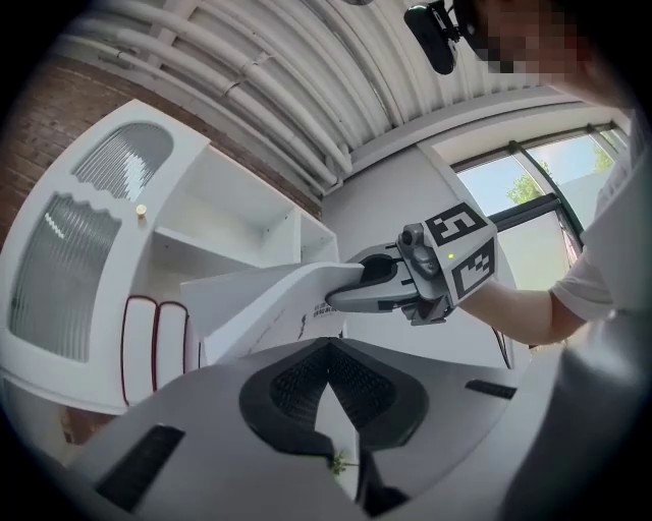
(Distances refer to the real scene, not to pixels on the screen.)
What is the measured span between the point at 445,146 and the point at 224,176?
5.327ft

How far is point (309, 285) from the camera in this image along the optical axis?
0.519 feet

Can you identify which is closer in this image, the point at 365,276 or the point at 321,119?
the point at 365,276

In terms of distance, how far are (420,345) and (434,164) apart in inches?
48.77

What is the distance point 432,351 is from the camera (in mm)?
632

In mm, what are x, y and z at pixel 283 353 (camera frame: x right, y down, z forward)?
(-26, 57, 83)

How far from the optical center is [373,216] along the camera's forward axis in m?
1.112

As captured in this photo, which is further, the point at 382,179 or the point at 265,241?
the point at 382,179

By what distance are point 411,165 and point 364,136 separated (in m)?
0.530

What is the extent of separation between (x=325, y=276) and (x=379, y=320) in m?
0.815

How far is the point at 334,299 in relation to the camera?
171 mm

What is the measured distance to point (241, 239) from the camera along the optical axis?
62.4cm

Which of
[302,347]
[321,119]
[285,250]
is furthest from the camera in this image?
[321,119]

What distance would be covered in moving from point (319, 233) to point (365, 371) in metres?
0.751

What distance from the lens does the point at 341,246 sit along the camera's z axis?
1191 mm

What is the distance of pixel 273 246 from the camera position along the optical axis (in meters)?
0.626

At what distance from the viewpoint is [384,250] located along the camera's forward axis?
19.9 cm

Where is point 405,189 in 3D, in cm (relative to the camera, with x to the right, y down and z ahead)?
(59.2, -52.9, 101.7)

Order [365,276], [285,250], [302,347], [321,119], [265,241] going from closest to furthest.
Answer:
1. [302,347]
2. [365,276]
3. [285,250]
4. [265,241]
5. [321,119]

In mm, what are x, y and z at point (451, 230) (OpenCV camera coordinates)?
(121, -29, 123)

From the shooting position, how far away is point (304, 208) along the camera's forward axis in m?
1.249

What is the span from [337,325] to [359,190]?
129.1 cm

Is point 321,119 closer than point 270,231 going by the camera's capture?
No
